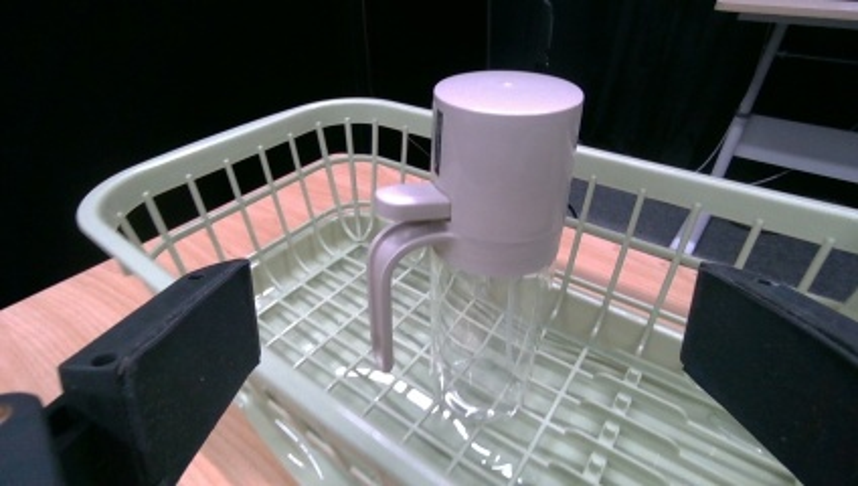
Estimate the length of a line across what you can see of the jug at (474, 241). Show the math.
Physical size ≈ 7.1 cm
Edges: (386, 227), (554, 254)
Size in pixels = √((554 - 386)² + (254 - 227)²) = 170 px
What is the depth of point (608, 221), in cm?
172.6
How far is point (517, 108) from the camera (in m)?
0.148
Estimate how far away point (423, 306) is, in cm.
33.8
